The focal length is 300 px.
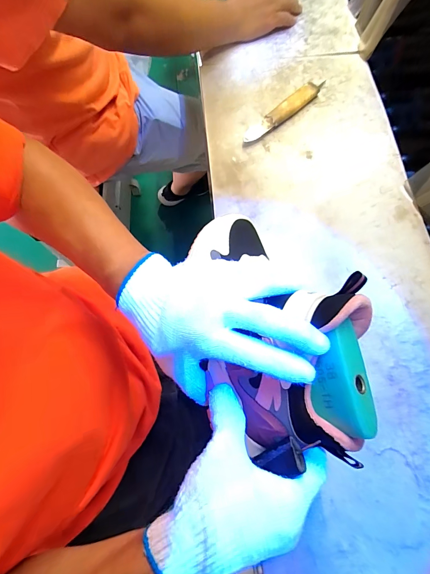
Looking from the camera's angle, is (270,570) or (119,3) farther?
(119,3)

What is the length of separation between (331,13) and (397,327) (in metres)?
0.604

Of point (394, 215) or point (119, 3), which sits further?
point (394, 215)

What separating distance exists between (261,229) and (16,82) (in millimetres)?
428

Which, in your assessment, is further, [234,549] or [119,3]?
[119,3]

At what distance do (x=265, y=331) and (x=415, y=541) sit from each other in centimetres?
29.7

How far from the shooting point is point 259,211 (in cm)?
44.3

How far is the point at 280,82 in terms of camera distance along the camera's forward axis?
518mm

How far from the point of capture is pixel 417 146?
0.558 m

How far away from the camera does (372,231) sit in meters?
0.435

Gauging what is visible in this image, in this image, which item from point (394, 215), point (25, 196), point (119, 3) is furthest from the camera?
point (394, 215)

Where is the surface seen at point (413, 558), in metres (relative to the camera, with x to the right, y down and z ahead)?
(0.203, 0.277, 0.322)

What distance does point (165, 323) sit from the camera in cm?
27.2

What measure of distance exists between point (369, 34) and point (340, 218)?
0.364m

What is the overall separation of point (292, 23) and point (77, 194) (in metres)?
0.555

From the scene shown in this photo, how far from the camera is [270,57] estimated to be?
0.535 metres

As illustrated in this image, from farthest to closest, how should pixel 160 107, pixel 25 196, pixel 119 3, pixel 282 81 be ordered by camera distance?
pixel 160 107 > pixel 282 81 > pixel 119 3 > pixel 25 196

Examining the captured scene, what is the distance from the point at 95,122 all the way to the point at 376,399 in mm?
681

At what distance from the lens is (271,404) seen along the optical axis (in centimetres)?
27.0

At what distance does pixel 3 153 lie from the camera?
0.876 feet

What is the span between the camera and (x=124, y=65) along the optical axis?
65.3 cm

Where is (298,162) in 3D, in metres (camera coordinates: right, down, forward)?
(0.130, -0.194, 0.466)

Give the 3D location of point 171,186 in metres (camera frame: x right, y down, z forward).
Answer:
(-0.170, -0.396, 1.168)
